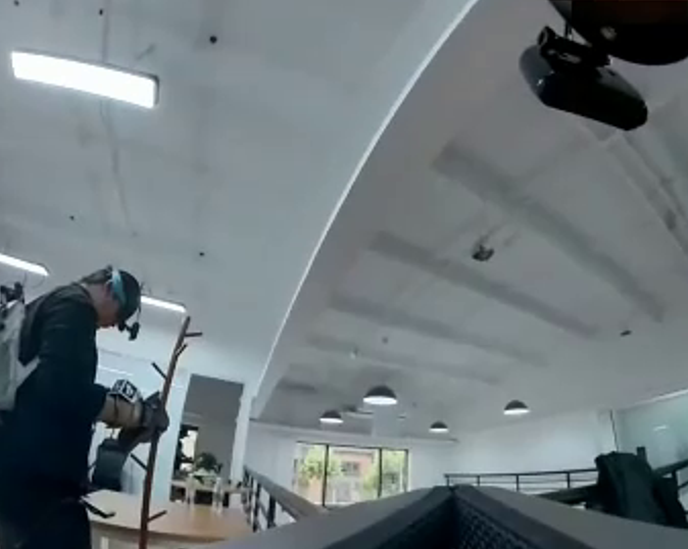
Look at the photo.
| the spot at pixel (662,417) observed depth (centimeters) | 347 |
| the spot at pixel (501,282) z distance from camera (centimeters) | 360 |
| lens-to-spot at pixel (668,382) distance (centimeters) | 317 |
